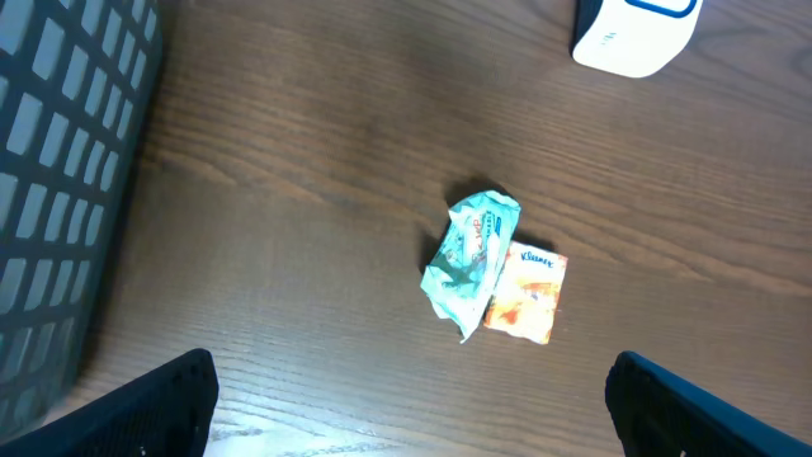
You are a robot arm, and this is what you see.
Numbering them 1 and 2 from the right in this photo, which gets number 1, the white barcode scanner or the teal packet seen at (458, 284)? the white barcode scanner
Suppose a tracker confused the two and placed the teal packet seen at (458, 284) at the white barcode scanner's location. In the image, is its error toward the left or right? right
